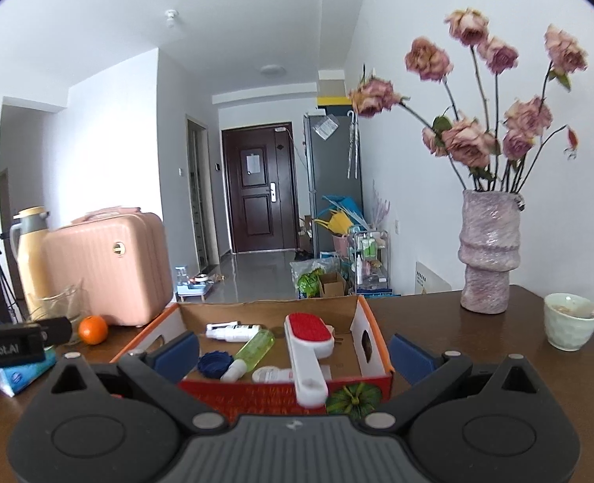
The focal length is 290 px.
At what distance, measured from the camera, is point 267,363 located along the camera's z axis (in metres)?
0.411

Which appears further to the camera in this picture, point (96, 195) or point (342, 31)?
point (96, 195)

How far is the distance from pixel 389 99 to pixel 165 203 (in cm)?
280.6

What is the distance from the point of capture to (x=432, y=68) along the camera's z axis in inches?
14.02

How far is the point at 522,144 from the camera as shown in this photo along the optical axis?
34.1cm

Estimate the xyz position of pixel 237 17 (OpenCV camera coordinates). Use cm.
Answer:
(-54.1, -211.8, 212.2)

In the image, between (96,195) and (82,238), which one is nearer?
(82,238)

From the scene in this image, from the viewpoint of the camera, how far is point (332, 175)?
304.2 cm

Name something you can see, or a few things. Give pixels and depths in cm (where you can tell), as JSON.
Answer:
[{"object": "green bottle", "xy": [253, 348], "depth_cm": 40.5}, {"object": "cup", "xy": [568, 324]}, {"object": "white spray bottle", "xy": [234, 331], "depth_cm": 47.2}, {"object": "open cardboard box", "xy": [377, 348], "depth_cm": 32.1}, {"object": "blue cap", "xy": [215, 363], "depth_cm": 38.6}, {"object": "red-and-white lint brush", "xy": [308, 348], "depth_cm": 31.2}]

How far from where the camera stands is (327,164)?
3.021 m

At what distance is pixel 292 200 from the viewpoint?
4792 mm

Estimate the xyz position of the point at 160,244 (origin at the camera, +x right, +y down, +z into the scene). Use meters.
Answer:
(-0.301, 0.002, 0.600)

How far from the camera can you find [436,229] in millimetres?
1249

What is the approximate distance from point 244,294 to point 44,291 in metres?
2.580

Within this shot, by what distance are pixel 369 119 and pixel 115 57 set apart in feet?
8.980

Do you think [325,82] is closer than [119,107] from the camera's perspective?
No

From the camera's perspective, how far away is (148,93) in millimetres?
2440

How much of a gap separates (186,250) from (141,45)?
7.932 ft
